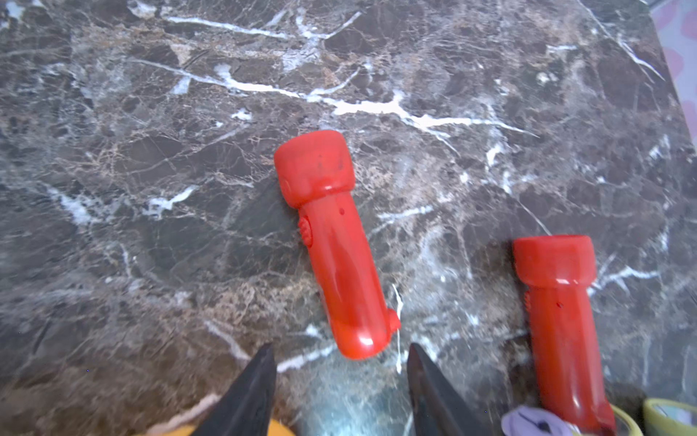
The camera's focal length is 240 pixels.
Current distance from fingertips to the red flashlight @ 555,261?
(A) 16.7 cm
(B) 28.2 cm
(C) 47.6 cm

(A)

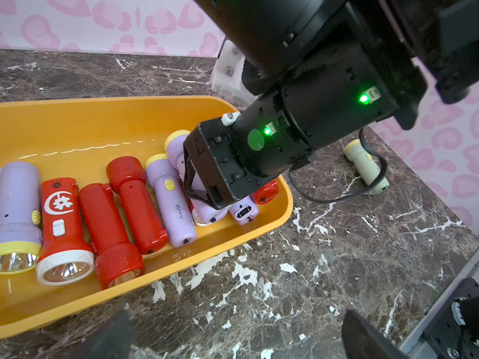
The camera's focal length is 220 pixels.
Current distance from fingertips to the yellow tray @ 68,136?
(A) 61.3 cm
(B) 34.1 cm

(B)

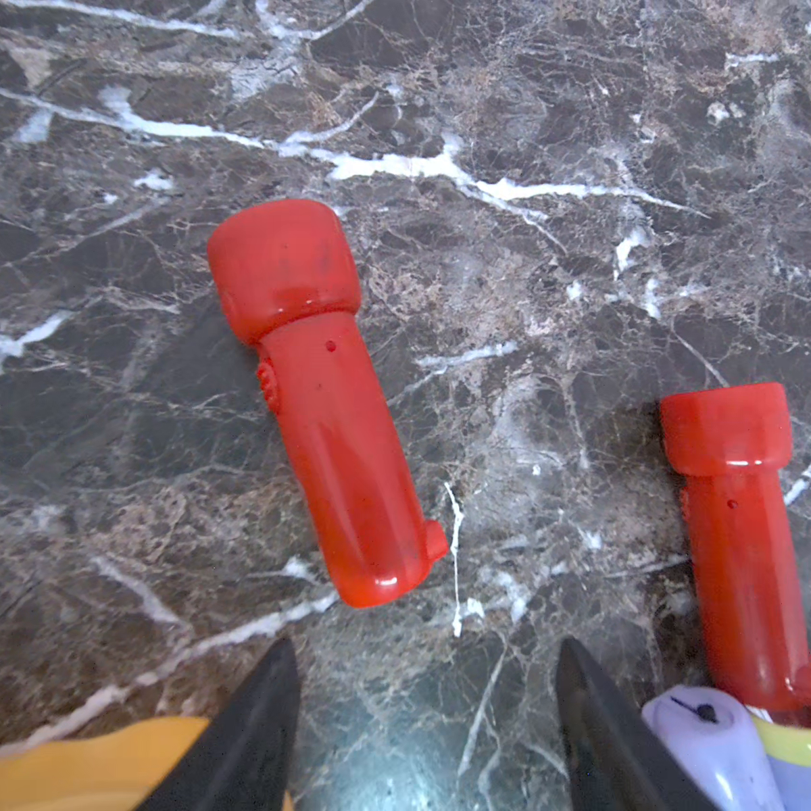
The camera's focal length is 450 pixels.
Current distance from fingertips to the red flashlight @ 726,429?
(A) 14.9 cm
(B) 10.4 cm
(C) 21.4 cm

(A)

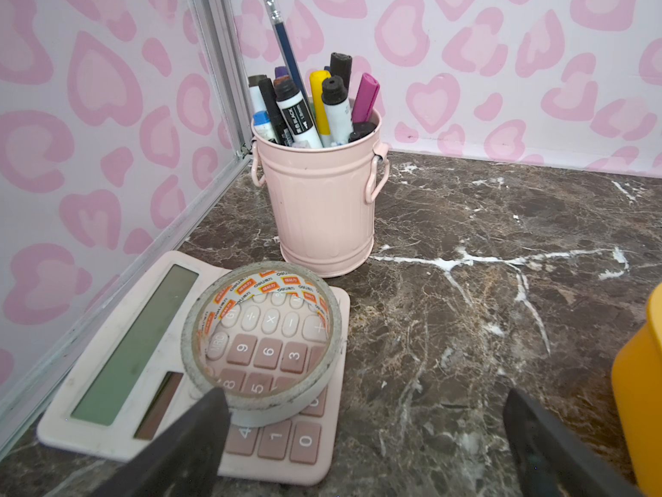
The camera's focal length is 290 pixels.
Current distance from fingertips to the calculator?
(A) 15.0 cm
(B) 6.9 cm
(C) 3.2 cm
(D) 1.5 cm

(A)

